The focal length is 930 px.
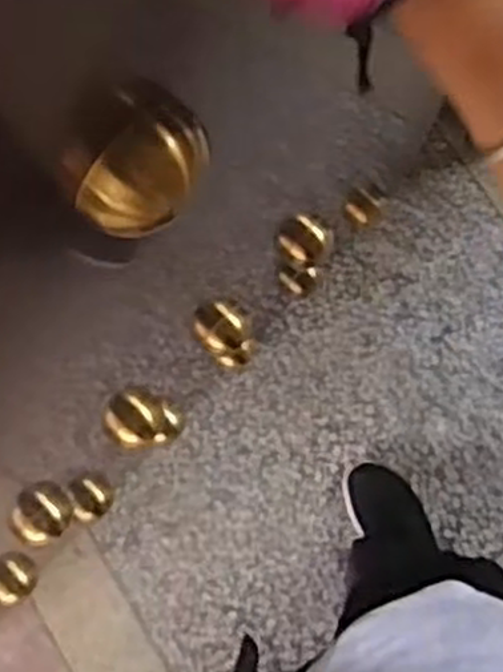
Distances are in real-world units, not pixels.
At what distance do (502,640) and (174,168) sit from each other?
1.132 ft

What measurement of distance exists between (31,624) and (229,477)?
356mm

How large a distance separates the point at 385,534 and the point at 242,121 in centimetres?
65.4

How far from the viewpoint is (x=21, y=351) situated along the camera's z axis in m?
1.525

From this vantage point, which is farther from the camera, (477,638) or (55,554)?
(55,554)

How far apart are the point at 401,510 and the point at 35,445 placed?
1.919 ft

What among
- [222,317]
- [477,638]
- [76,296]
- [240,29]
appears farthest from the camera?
[76,296]

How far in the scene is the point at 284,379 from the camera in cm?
149.8

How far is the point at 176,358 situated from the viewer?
4.988ft

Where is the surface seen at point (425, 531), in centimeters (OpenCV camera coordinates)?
(25.7, 28.2, 144.8)

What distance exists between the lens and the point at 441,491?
1.471 m

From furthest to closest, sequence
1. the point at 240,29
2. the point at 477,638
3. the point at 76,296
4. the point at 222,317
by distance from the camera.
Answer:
the point at 76,296 > the point at 240,29 > the point at 222,317 > the point at 477,638

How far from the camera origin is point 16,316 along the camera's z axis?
151.2cm

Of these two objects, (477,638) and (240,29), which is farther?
(240,29)

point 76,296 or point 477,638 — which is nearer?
point 477,638

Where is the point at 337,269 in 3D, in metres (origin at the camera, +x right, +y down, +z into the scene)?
(0.138, -0.109, 1.501)

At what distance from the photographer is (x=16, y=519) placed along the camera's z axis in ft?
3.154

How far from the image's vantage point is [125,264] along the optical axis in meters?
1.519

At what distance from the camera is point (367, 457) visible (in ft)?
4.845

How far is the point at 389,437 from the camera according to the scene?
1482mm

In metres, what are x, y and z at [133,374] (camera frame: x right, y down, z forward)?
(-0.188, 0.057, 1.523)

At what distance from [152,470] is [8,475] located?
238 millimetres

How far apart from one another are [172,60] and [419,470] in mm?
735
